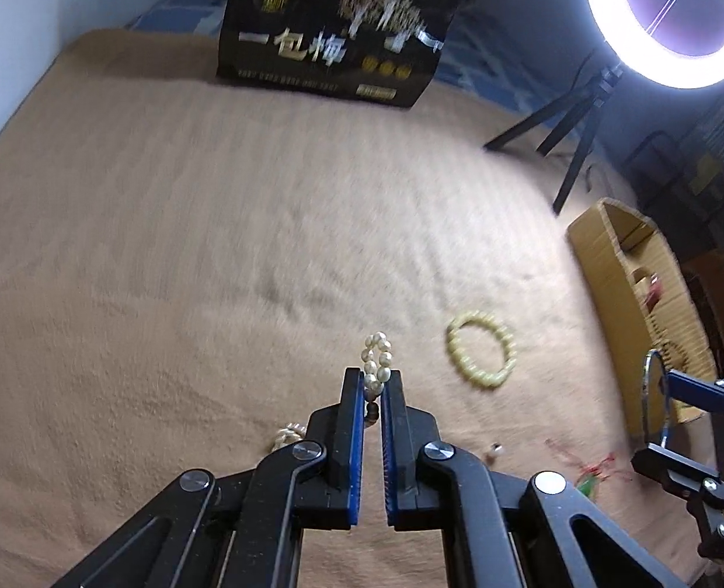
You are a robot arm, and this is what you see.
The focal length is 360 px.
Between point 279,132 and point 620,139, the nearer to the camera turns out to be point 279,132.
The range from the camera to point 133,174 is 23.4 cm.
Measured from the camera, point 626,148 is 165.6 cm away.
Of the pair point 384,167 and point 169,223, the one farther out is point 384,167.
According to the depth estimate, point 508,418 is 23.9 cm from the camera.
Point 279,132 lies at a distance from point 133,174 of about 14.0 cm.
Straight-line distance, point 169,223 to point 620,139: 239.5 cm.
